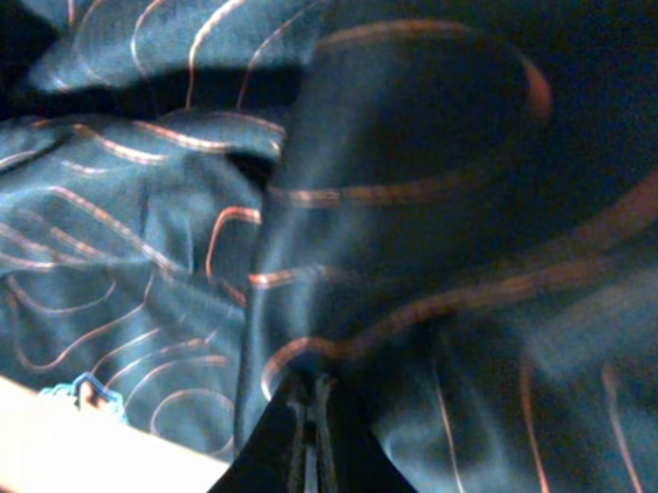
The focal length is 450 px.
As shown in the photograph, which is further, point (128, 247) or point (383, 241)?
point (128, 247)

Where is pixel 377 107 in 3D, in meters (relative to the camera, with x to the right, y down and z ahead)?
(0.009, -0.026, 0.084)

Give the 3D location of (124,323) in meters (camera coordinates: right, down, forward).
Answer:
(-0.078, 0.029, 0.165)

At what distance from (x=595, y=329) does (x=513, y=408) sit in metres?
0.03

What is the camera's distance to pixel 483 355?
0.344 ft

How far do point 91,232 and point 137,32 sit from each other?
5.4 cm

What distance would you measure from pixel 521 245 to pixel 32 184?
0.12 meters

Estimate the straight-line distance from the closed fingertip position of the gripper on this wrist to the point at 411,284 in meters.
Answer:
0.04

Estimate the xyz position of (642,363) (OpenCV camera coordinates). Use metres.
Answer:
(0.068, 0.026, 0.099)

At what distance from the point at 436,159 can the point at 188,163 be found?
0.06m

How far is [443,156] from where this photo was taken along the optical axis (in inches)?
3.44

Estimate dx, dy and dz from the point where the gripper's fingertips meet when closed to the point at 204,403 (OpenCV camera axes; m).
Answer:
(-0.044, 0.027, 0.077)

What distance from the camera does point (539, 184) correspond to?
3.56 inches

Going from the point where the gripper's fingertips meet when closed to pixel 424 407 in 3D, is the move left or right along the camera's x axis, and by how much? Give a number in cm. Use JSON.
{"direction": "right", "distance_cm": 2.7}

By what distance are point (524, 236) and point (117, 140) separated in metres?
0.10

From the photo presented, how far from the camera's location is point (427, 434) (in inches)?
4.18

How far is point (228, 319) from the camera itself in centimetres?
13.6

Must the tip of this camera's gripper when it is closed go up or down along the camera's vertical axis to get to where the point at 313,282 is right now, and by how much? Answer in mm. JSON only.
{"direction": "up", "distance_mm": 27}

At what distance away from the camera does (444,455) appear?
10.7cm

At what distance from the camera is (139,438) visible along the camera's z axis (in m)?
0.21

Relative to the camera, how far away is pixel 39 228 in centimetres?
12.2

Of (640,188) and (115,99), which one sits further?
(115,99)

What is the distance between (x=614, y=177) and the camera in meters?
0.09

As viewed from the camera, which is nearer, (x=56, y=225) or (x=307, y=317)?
(x=307, y=317)

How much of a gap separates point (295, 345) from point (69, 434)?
0.20 m
